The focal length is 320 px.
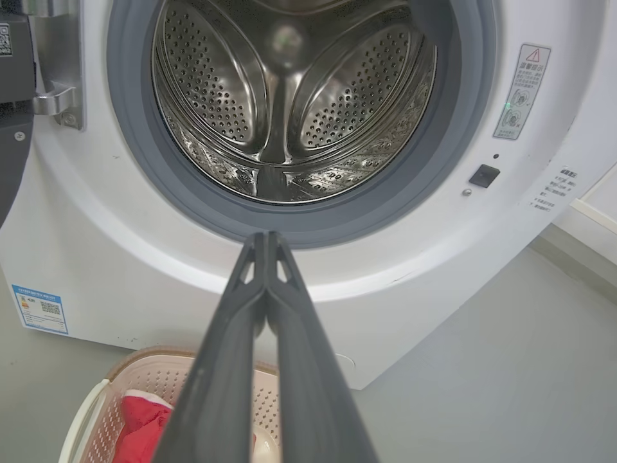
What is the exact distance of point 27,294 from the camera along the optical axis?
15.90 inches

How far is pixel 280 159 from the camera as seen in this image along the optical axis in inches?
29.04

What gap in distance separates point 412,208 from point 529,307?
97.7 centimetres

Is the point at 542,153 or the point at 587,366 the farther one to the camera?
the point at 587,366

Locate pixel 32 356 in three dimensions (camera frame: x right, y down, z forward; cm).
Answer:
(-44.3, 20.3, 45.6)

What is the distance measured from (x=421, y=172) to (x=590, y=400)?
95.2cm

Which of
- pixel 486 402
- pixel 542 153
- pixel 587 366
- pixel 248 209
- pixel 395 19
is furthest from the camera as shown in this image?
pixel 587 366

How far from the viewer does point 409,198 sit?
359mm

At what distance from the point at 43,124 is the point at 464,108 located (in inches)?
15.43

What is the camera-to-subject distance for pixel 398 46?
62.5 centimetres

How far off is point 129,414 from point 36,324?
0.738 feet

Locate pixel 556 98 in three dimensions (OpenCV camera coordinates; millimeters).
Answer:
(218, -118, 293)

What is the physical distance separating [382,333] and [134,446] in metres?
0.36

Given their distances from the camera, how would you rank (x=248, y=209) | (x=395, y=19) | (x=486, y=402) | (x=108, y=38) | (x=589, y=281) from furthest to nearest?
1. (x=589, y=281)
2. (x=486, y=402)
3. (x=395, y=19)
4. (x=248, y=209)
5. (x=108, y=38)

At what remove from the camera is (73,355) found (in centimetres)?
48.2

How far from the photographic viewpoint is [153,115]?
1.035 ft

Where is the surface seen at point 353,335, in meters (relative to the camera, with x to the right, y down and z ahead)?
(0.065, 0.156, 0.490)

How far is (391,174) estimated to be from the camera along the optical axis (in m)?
0.38

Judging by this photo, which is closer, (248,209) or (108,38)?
(108,38)

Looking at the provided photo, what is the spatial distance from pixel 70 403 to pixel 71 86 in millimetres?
457

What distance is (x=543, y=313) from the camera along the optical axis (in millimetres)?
1100

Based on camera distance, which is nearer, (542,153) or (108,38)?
(108,38)

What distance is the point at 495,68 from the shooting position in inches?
11.02
